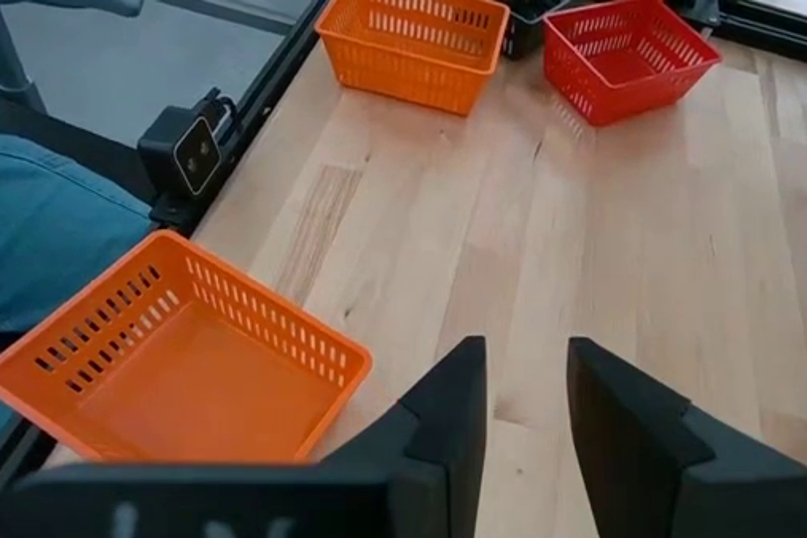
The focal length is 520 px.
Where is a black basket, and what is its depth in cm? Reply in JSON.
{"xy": [524, 34], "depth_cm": 51.6}
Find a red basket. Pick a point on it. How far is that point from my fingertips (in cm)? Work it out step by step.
Where the fingertips would meet: at (518, 375), depth ≈ 10.9 cm
Red basket: at (626, 56), depth ≈ 58.3 cm
Ahead = object depth - fingertip depth = 58.3 - 10.9 = 47.4 cm
Right of the fingertips ≈ 16.8 cm
Down from the fingertips ≈ -27.9 cm
Distance = sqrt(ahead^2 + right^2 + down^2) = sqrt(47.4^2 + 16.8^2 + (-27.9)^2) = 57.5 cm
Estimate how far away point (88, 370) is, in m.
0.280
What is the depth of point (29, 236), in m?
0.378
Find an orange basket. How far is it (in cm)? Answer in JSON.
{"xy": [177, 368], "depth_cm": 30.8}
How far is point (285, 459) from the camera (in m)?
0.291
